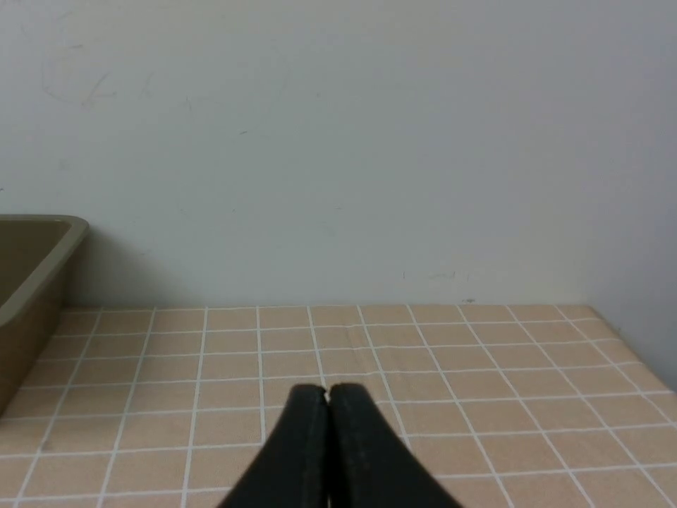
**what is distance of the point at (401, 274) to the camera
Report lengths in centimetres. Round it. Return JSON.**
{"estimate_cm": 63}

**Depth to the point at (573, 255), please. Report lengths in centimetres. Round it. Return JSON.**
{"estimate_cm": 63}

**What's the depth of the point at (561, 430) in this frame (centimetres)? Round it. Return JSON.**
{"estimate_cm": 46}

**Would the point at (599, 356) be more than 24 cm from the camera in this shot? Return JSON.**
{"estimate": true}

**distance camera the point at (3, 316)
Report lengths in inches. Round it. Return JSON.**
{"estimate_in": 15}

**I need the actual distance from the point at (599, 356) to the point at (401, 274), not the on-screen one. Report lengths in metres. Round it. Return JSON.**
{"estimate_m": 0.19}

